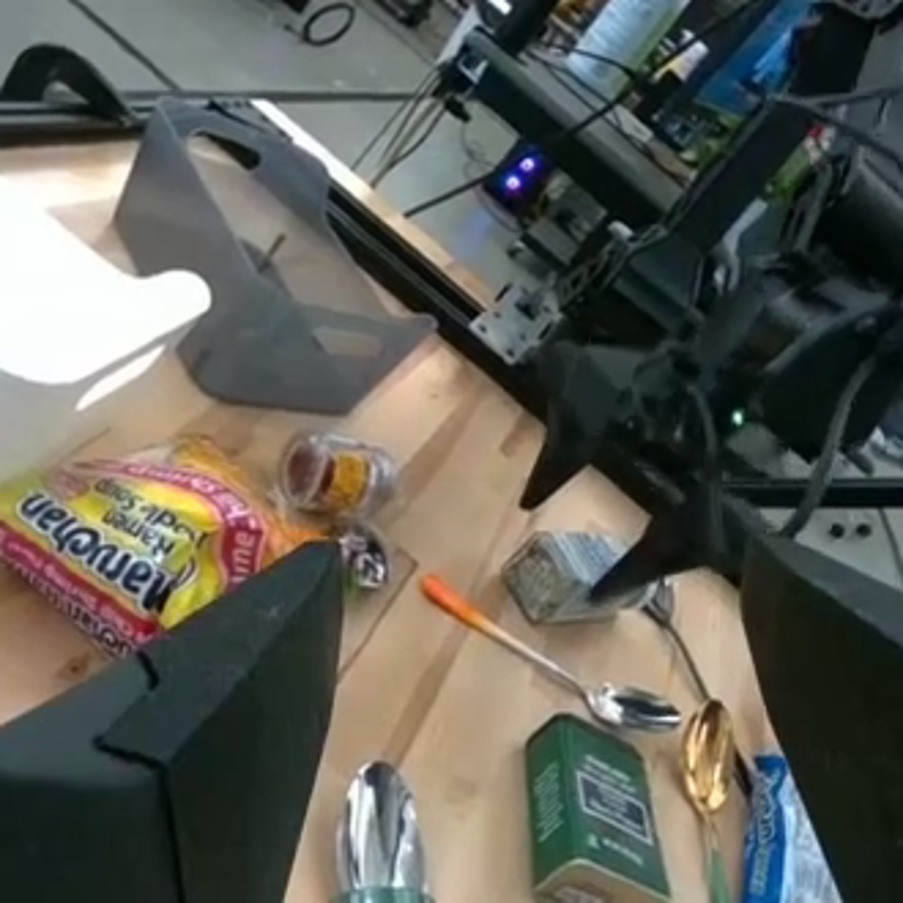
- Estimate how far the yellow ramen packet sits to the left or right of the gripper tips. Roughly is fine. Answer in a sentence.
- I'd say 13 centimeters to the left.
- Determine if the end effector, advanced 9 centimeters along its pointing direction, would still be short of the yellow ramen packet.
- yep
